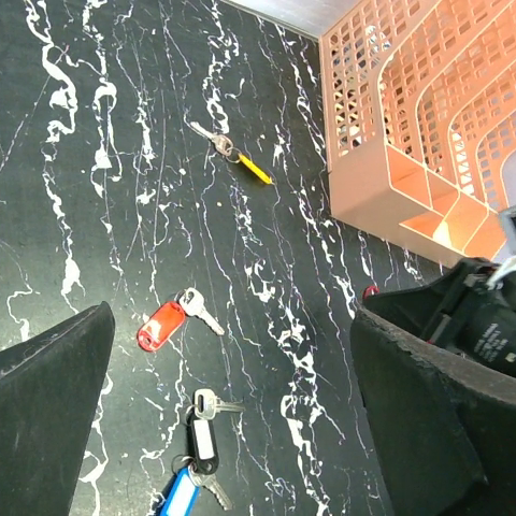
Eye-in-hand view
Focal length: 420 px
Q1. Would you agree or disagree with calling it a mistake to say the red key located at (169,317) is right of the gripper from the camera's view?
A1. agree

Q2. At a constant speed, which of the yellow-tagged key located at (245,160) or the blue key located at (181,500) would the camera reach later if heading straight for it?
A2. the yellow-tagged key

